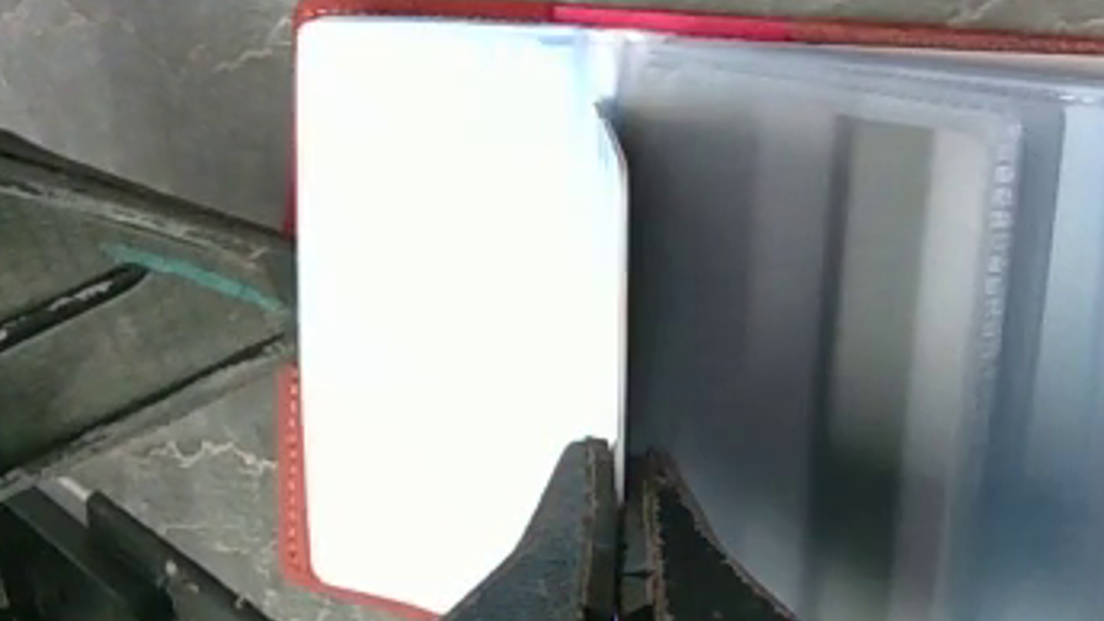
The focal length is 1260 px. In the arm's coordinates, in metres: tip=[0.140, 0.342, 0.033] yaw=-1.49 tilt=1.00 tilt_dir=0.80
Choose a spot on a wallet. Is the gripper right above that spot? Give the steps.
Wallet: at (958, 292)
Where the gripper would land: (711, 447)
Error right in the picture ~ 0.033 m
Error up in the picture ~ 0.024 m
Picture right, in the arm's axes = (cos(yaw), sin(yaw)) = (cos(-1.49), sin(-1.49)) = (0.081, -0.997)
Picture up, in the arm's axes = (-sin(yaw), cos(yaw)) = (0.997, 0.081)
Move = error right * picture right + error up * picture up = 0.033 * (0.081, -0.997) + 0.024 * (0.997, 0.081) = (0.027, -0.031) m
Target = tip + move = (0.140, 0.342) + (0.027, -0.031) = (0.167, 0.311) m
Length of the move = sqrt(0.027**2 + (-0.031)**2) = 0.041 m
Lined up (within 0.02 m)? 0.041 >= 0.02, so no
